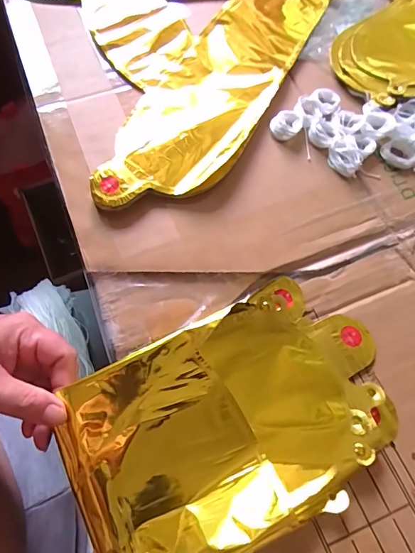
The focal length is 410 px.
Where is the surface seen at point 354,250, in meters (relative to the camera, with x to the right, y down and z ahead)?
(0.121, -0.023, 0.350)

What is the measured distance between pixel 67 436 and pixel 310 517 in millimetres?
160

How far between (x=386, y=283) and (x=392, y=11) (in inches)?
13.53

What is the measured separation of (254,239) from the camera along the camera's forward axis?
34.0cm

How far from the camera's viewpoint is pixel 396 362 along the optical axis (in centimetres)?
31.6

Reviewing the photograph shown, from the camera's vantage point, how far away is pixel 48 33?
42.3cm

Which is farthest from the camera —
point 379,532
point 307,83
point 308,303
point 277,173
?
point 307,83

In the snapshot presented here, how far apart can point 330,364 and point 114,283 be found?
172 mm

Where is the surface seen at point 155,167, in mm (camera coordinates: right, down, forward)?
(-46, -97, 354)

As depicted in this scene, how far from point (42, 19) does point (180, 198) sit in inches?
11.67

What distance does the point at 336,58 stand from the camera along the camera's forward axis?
1.402 ft

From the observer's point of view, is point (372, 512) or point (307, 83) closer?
point (372, 512)

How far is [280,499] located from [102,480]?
108mm

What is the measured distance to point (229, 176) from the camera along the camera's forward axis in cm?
35.9

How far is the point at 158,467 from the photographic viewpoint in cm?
26.3

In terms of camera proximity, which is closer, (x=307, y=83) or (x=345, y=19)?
(x=307, y=83)

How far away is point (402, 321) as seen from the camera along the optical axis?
12.93 inches

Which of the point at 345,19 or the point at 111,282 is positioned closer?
the point at 111,282

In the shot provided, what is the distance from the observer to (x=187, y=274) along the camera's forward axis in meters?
0.326

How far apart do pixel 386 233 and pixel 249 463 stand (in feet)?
0.714

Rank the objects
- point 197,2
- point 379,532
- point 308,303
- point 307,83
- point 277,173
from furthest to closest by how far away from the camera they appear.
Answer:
point 197,2 → point 307,83 → point 277,173 → point 308,303 → point 379,532

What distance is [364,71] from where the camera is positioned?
42.2 cm

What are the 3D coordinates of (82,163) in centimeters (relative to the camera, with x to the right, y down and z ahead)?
(-11.4, -10.3, 35.6)
